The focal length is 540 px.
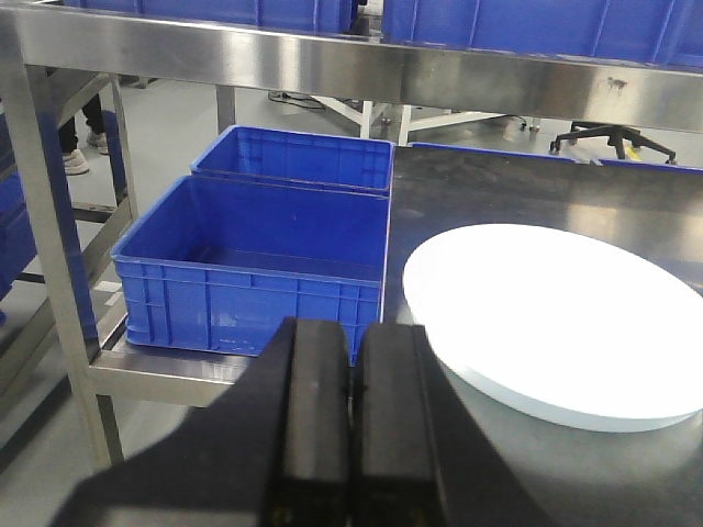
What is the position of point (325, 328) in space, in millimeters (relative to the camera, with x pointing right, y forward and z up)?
(-3, 109, -18)

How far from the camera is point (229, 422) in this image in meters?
0.077

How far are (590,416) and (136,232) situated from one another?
786mm

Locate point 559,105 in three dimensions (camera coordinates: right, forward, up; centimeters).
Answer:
(22.9, 56.9, 13.8)

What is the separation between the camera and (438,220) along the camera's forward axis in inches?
17.92

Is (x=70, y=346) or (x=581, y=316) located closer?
(x=581, y=316)

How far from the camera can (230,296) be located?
0.828 m

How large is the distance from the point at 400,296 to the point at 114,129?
131.8cm

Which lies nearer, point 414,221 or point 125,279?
point 414,221

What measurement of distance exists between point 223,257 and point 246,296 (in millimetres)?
327

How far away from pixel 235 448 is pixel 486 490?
3.2 cm

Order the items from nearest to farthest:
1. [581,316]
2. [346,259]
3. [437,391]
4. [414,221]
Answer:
1. [437,391]
2. [581,316]
3. [414,221]
4. [346,259]

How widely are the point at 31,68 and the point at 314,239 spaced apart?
0.627 m

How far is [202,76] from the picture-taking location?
58.3 centimetres

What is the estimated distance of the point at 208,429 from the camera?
0.074 metres

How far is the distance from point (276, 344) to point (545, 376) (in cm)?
22.2

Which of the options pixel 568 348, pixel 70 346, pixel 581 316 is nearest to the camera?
pixel 568 348

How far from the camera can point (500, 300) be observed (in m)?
0.351

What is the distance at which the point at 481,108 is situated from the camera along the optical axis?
574 millimetres

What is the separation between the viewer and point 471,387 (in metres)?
0.287

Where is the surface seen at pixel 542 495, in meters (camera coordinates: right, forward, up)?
(0.087, 0.234, -0.110)

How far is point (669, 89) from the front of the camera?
550mm

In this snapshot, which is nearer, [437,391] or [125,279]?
[437,391]
